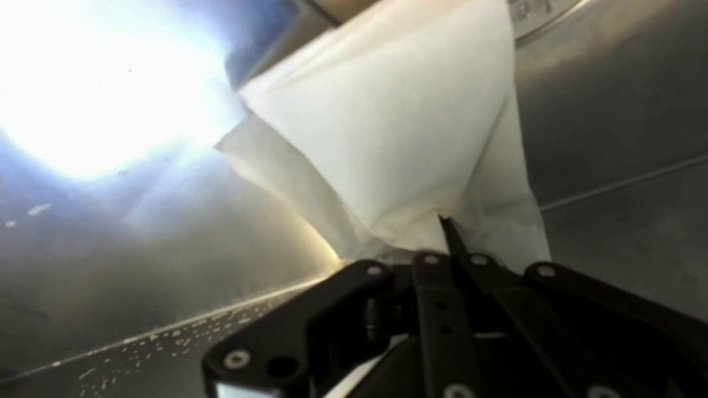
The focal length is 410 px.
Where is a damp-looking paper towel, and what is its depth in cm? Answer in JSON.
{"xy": [377, 139], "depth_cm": 12.9}
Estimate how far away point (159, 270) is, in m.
0.17
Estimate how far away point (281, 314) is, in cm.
9.9
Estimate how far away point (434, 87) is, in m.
0.12
